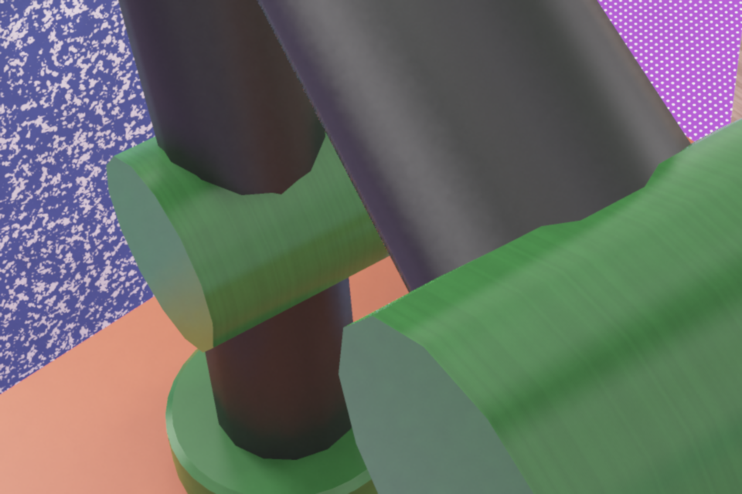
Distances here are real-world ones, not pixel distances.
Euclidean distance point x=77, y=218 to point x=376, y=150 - 114.5 cm
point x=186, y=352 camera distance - 108.0 cm
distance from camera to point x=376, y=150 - 45.6 cm
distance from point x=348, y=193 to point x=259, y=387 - 13.2 cm
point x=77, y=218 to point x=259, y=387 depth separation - 63.6 cm
